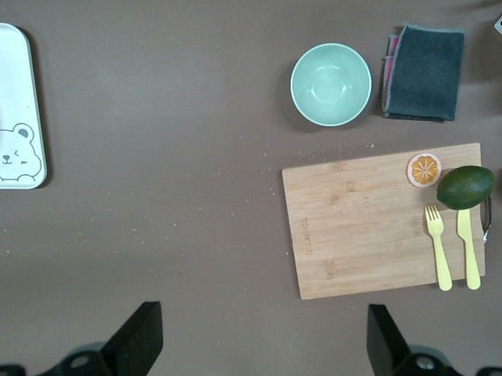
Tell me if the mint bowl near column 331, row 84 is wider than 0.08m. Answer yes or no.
yes

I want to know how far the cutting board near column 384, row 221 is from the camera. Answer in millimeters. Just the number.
591

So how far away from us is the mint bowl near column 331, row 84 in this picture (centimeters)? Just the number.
55.3

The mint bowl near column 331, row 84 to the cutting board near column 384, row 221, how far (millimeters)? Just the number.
243

